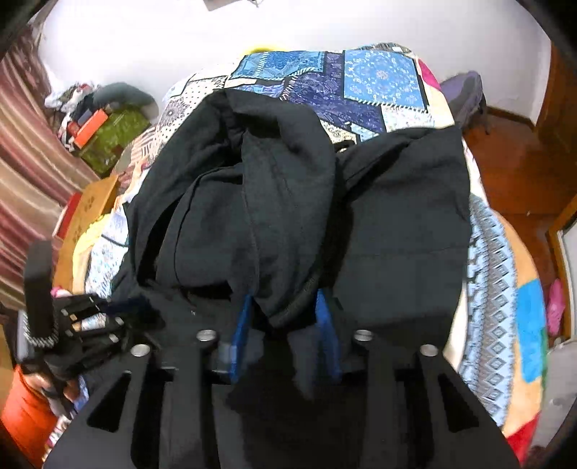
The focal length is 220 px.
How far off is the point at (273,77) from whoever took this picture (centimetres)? 45.9 cm.
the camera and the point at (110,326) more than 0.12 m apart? Yes.
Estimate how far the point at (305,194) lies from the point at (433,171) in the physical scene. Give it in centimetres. 10.5 cm.
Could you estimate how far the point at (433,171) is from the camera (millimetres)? 135 mm.
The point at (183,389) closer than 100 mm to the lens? Yes.
